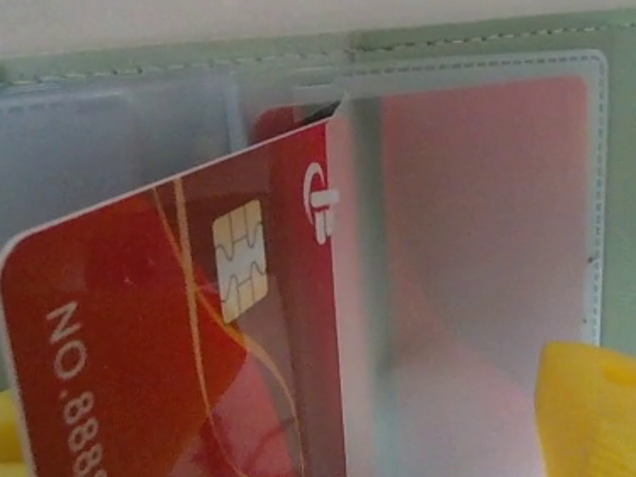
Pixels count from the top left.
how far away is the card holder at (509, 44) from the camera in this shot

0.100 m

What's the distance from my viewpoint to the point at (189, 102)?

0.089 m

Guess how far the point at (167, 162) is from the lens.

0.090 m

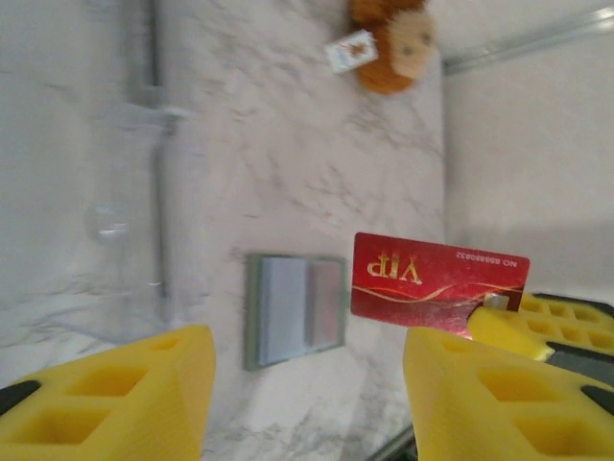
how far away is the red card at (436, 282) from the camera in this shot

0.194 m

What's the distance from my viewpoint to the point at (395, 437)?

0.553 m

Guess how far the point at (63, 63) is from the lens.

0.225 m

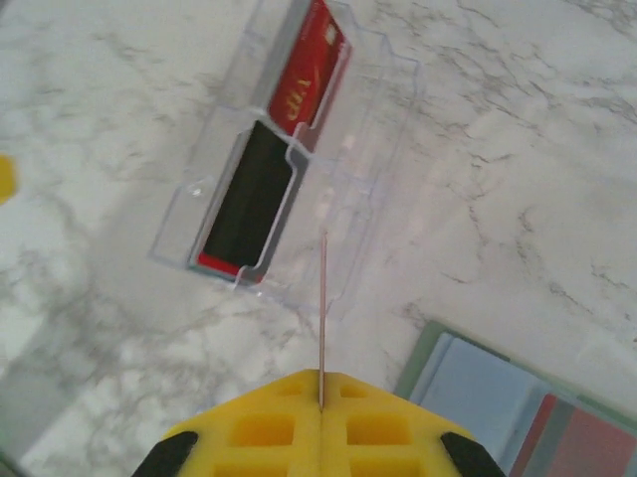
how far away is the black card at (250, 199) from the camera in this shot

0.235 m

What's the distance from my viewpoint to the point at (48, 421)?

0.325 m

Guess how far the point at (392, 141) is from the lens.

0.309 m

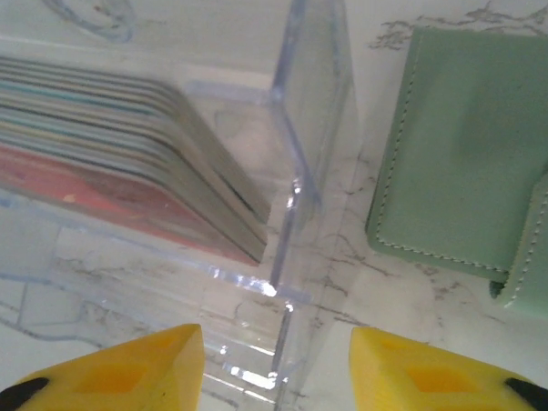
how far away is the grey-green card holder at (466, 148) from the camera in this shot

0.110 m

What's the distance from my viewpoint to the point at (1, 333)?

0.168 m

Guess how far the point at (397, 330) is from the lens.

0.122 m

